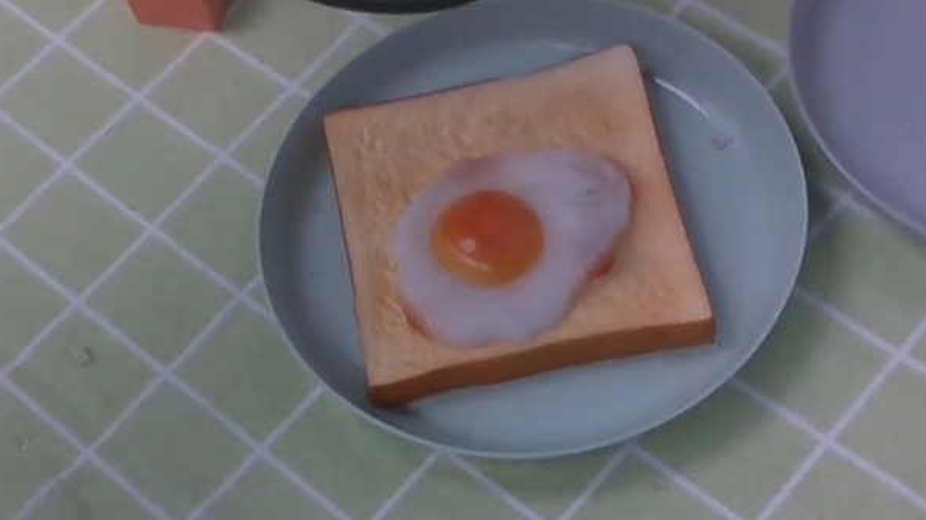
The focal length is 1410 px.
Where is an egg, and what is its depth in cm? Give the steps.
Location: (507, 228)
Opposite edges: (395, 259), (620, 236)
Size in pixels = √((620 − 395)² + (259 − 236)²) = 226 px
Real size ≈ 7.7 cm
Distance from the camera = focal length × real size ÷ size in pixels = 1410 × 7.7 ÷ 226 = 48.0 cm
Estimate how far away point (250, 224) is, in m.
0.529
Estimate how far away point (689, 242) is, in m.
0.475
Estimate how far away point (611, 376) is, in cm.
47.5
